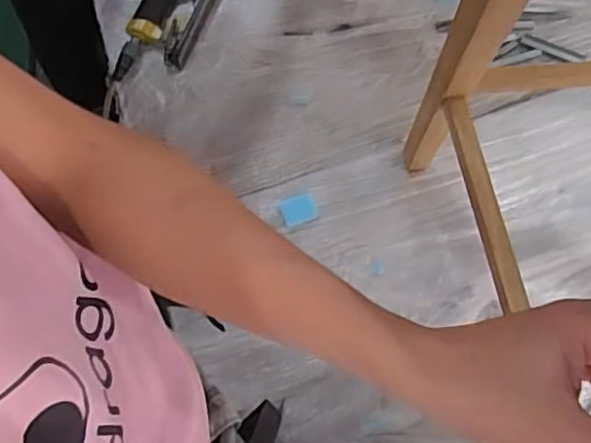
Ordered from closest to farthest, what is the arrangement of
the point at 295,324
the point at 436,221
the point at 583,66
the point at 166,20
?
the point at 295,324 → the point at 583,66 → the point at 436,221 → the point at 166,20

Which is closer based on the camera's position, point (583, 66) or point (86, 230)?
point (86, 230)

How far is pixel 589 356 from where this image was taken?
0.29 meters

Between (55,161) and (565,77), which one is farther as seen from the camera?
(565,77)

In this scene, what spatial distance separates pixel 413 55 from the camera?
89.6 centimetres

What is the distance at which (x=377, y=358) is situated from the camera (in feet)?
1.06

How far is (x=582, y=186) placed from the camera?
0.85 metres

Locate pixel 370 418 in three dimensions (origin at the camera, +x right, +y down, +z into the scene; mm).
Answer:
(95, 234, 785)

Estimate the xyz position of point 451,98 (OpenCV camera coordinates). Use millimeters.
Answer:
(167, -132, 628)

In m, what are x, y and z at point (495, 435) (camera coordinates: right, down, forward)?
(0.092, 0.095, 0.288)

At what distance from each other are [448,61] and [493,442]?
380mm

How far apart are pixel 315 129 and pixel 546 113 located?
0.35 m

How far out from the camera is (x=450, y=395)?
0.30 meters

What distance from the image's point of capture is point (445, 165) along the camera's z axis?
0.85 metres

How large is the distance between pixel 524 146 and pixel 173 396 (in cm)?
62.9

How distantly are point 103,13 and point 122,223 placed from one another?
2.259 feet

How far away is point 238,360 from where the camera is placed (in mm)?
799

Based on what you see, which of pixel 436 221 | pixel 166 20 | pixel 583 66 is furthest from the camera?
pixel 166 20

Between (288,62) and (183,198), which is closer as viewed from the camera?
(183,198)

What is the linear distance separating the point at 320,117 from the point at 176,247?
552 mm

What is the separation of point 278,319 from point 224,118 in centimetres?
57.5

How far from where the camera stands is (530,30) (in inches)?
35.61

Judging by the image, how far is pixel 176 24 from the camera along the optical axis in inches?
37.06
